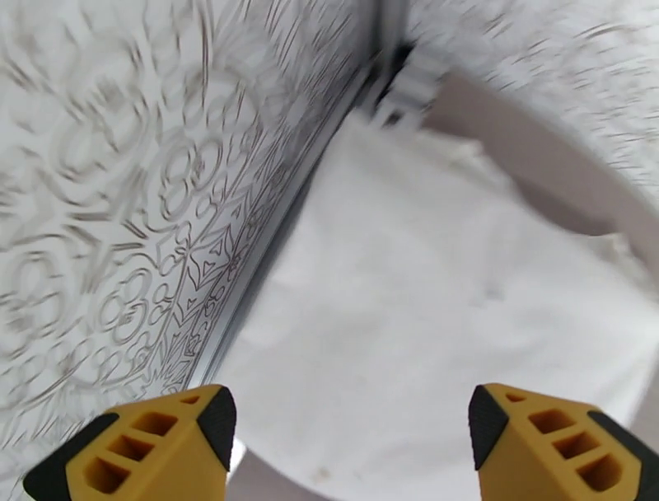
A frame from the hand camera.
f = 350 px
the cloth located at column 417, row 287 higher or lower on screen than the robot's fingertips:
higher
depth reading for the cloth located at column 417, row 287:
0.178 m
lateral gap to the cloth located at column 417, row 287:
right: 0.039 m
